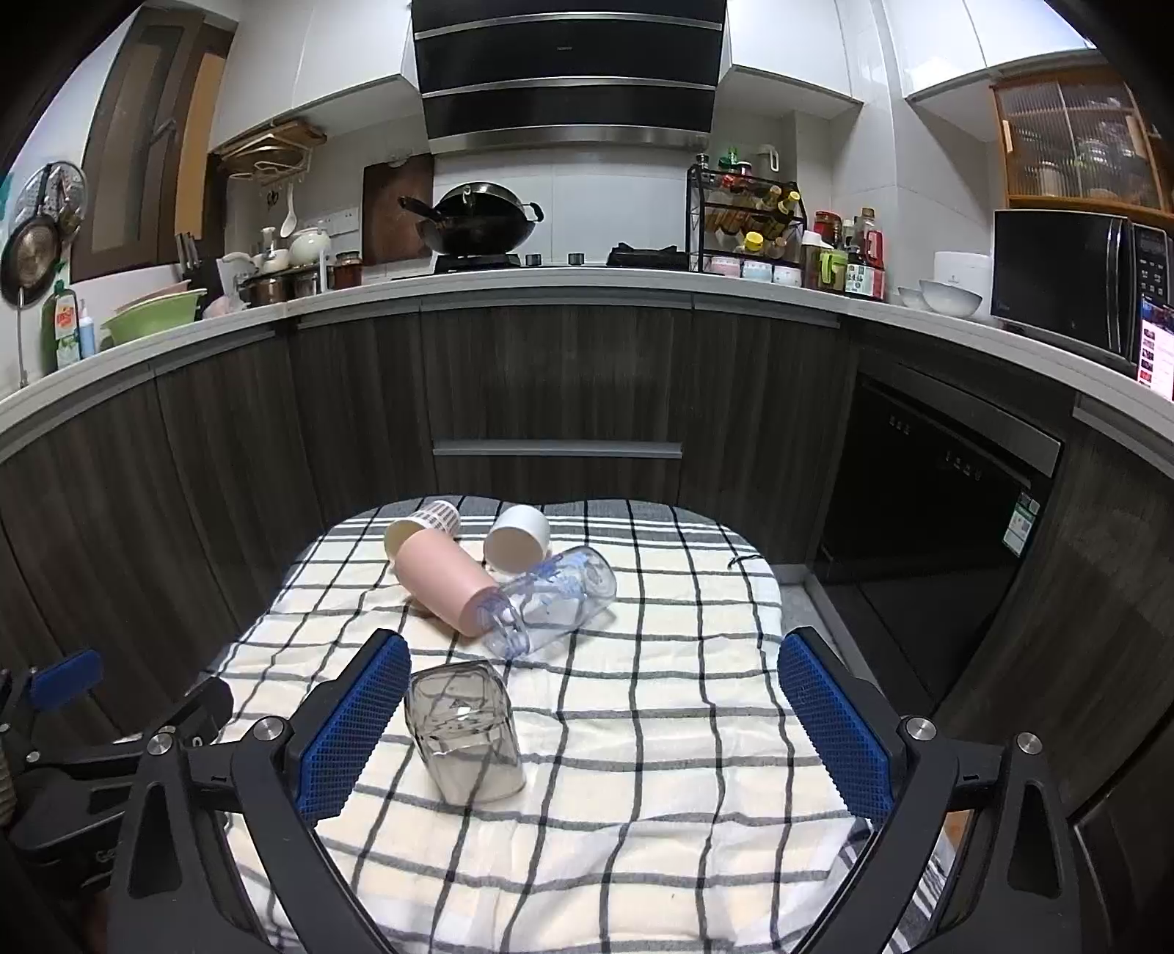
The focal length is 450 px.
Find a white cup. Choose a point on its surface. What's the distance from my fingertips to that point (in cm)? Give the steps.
Where the fingertips would meet: pixel (597, 628), depth ≈ 12.9 cm
White cup: pixel (519, 538), depth ≈ 47.2 cm
Ahead = object depth − fingertip depth = 47.2 − 12.9 = 34.3 cm
Right of the fingertips ≈ -7.9 cm
Down from the fingertips ≈ -0.1 cm
Distance = √(ahead² + right² + down²) = √(34.3² + (-7.9)² + (-0.1)²) = 35.2 cm
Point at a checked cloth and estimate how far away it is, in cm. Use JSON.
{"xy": [679, 813], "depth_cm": 24.9}
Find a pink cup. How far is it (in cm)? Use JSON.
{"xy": [434, 568], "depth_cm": 41.0}
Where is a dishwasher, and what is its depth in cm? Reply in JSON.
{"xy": [943, 481], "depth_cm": 61.0}
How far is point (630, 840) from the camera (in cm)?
23.3
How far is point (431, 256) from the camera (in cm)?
129.7
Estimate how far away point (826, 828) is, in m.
0.223
